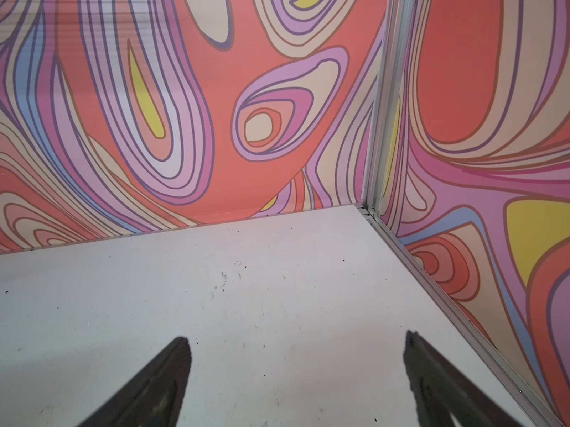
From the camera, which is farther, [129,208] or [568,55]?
[129,208]

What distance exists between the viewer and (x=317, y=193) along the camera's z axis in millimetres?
587

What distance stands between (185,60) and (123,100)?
0.132 m

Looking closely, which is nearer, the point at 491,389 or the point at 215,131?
the point at 491,389

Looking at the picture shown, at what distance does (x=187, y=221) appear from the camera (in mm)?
564

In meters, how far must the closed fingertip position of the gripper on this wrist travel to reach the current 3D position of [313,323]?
0.248

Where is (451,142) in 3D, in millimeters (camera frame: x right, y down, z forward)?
(252, -100, 352)

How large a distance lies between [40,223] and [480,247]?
2.633ft

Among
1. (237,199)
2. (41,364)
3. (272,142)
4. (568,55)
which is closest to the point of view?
(568,55)

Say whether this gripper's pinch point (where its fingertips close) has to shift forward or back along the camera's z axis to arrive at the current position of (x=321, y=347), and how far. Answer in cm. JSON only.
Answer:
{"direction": "forward", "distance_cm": 20.0}

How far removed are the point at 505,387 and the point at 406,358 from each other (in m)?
0.275

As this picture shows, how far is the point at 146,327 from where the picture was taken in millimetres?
334

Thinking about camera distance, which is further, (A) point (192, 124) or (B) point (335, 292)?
(A) point (192, 124)

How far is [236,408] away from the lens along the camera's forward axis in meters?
0.249

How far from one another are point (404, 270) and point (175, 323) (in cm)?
35.7

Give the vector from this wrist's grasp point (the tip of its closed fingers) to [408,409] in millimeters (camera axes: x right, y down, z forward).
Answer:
(123, 135, 142)

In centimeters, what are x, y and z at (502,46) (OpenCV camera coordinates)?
(24.9, -17.9, 26.5)

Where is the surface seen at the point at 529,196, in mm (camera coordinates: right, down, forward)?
(273, -18, 256)

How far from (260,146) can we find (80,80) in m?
0.321

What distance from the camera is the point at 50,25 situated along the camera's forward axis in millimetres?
384

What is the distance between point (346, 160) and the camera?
22.02 inches

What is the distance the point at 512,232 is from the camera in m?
0.279

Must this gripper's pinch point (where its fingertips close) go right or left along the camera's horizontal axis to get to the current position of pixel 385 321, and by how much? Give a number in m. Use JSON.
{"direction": "right", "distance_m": 0.133}

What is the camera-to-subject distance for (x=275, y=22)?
42.2 centimetres

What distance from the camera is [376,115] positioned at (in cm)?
50.8

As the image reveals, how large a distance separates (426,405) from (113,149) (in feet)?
1.892

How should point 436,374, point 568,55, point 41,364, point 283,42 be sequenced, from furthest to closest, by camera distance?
1. point 283,42
2. point 41,364
3. point 568,55
4. point 436,374
